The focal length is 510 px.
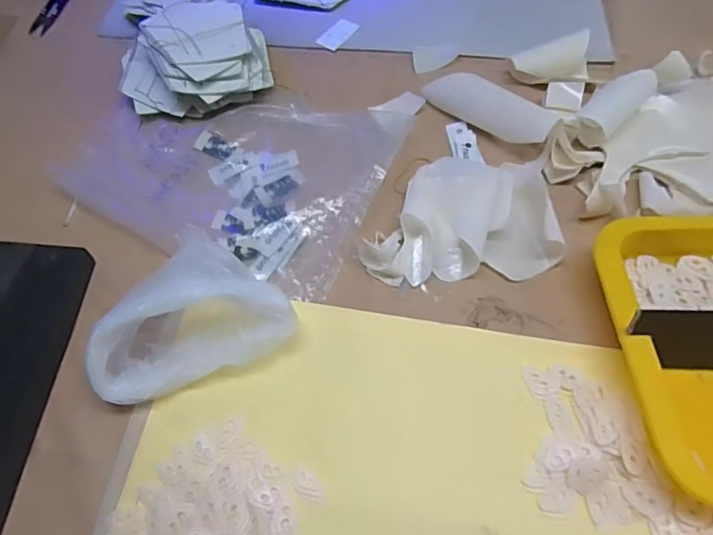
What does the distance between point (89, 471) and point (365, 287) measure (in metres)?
0.23

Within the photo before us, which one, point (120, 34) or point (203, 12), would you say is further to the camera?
point (120, 34)

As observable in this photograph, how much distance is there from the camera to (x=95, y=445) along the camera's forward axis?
347 mm

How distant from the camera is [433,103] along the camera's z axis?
1.633 feet

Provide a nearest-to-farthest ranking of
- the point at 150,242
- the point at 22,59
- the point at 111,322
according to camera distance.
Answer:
the point at 111,322 → the point at 150,242 → the point at 22,59

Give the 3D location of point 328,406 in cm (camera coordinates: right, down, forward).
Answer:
(-2.0, 9.5, 35.9)

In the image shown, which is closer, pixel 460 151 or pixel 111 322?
pixel 111 322

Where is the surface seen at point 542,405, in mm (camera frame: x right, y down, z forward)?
(128, 95, 369)

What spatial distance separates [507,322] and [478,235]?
2.74 inches

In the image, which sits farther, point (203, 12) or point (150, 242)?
point (203, 12)

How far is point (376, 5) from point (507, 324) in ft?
1.31

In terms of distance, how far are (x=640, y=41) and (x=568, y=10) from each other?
0.08 m

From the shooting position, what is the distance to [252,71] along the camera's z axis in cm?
47.8

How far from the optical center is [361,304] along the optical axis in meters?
0.41

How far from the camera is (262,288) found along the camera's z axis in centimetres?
36.4

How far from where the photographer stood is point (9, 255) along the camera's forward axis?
0.39 metres

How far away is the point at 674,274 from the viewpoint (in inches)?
16.24

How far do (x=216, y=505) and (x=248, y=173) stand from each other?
272 millimetres

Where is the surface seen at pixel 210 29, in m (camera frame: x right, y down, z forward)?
(-0.147, -0.236, 0.491)

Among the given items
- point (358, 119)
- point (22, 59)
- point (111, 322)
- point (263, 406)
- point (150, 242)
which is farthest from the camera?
point (22, 59)

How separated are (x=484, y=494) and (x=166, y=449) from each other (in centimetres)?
21.1

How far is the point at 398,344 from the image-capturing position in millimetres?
379

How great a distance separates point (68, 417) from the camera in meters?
0.35
